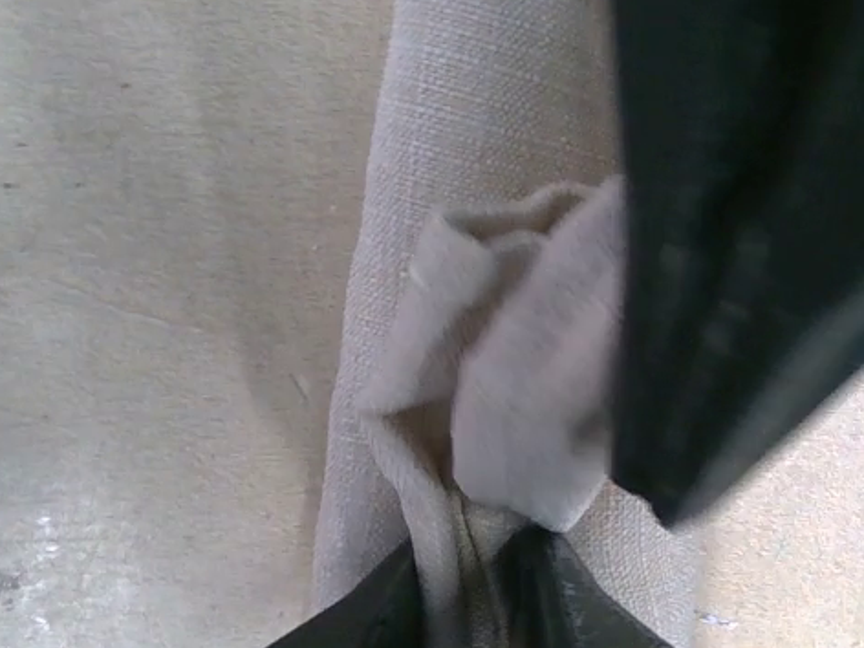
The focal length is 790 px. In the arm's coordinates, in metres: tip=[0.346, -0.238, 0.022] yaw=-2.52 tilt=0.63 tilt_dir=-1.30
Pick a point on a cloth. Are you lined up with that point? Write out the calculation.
Cloth: at (480, 308)
Going straight down, the gripper lands at: (486, 548)
Error right in the picture ≈ -0.007 m
Error up in the picture ≈ 0.050 m
Picture right, in the arm's axes = (cos(yaw), sin(yaw)) = (cos(-2.52), sin(-2.52)) = (-0.813, -0.582)
Picture up, in the arm's axes = (-sin(yaw), cos(yaw)) = (0.582, -0.813)
Move = error right × picture right + error up × picture up = -0.007 × (-0.813, -0.582) + 0.050 × (0.582, -0.813) = (0.035, -0.037) m
New position = tip + move = (0.346, -0.238) + (0.035, -0.037) = (0.381, -0.275) m
Length of the move = √(0.035² + (-0.037)²) = 0.051 m
Lined up (within 0.02 m)? 0.051 ≥ 0.02, so no
